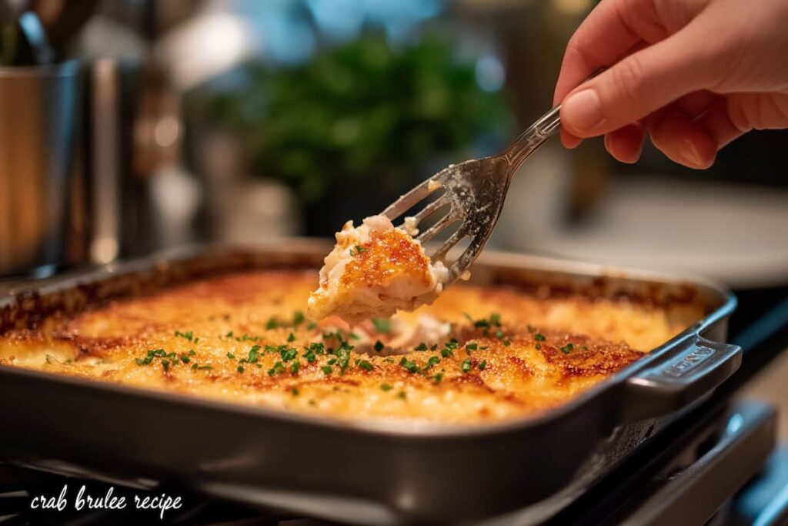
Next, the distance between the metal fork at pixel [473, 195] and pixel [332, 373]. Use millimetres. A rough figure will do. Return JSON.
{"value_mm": 110}
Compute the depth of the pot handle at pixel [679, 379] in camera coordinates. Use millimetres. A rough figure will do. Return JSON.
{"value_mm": 496}
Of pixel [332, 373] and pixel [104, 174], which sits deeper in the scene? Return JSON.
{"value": "pixel [104, 174]"}
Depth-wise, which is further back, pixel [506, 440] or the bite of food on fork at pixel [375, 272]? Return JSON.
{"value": "bite of food on fork at pixel [375, 272]"}
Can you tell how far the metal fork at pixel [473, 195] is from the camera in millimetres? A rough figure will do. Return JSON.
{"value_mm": 593}
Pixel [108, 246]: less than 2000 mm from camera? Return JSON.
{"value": true}
